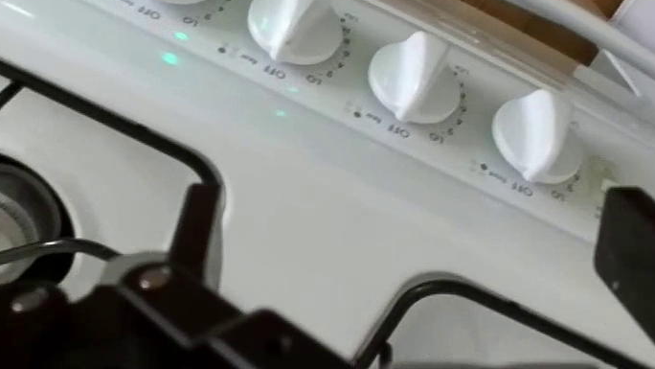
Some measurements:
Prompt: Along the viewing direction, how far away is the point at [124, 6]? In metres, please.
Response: 0.342 metres

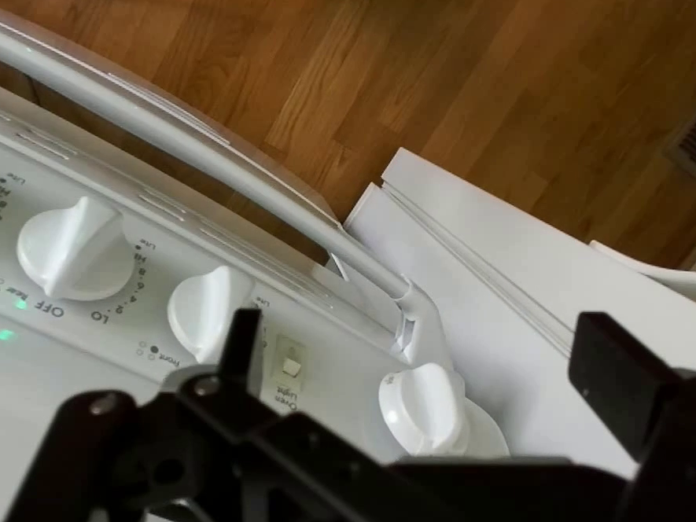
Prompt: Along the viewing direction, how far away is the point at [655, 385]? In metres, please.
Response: 0.128 metres

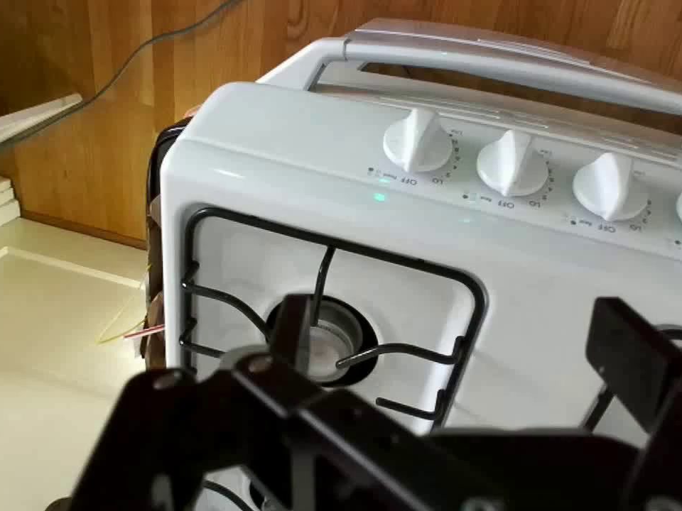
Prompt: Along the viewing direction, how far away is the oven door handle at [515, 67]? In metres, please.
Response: 0.431 metres

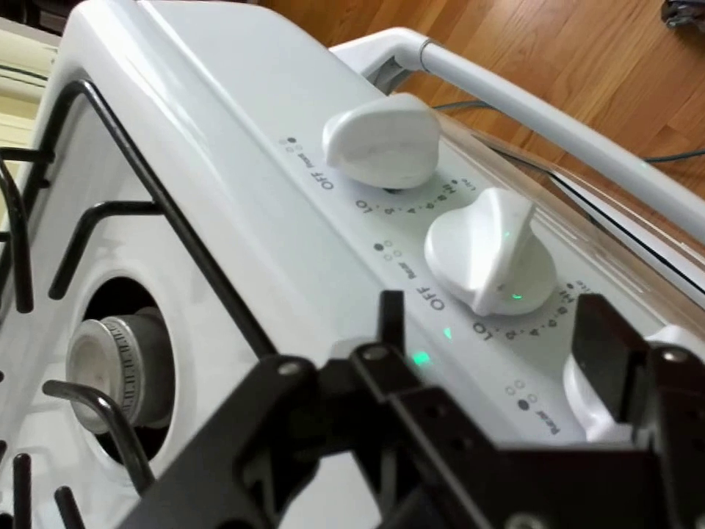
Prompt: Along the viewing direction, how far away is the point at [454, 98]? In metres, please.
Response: 1.226 metres

